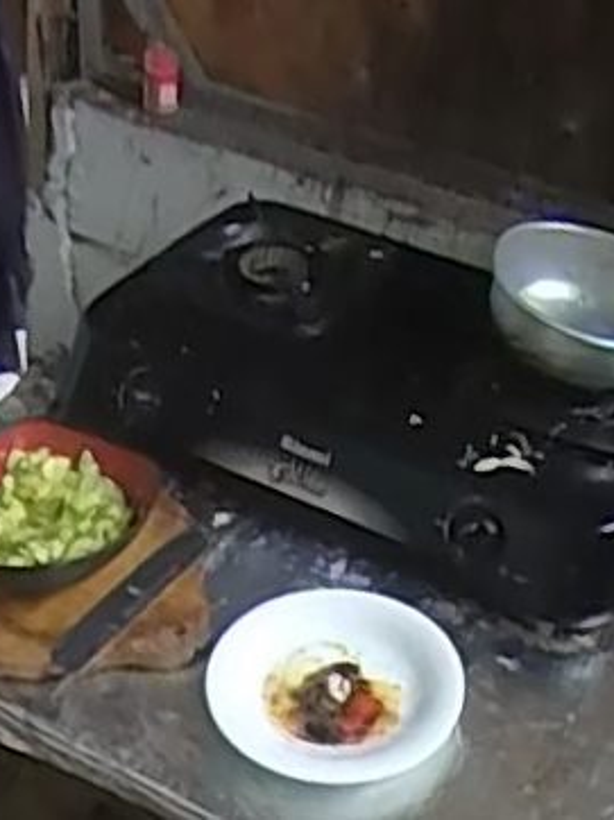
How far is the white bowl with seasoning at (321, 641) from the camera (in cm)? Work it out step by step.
Edge pixels: (203, 687), (466, 687)
True size ≈ 21.1 cm
Apparent size = 466 − 203 = 263 px
Focal length ≈ 1320 px
Distance = focal length × true size / apparent size = 1320 × 21.1 / 263 = 105.9 cm
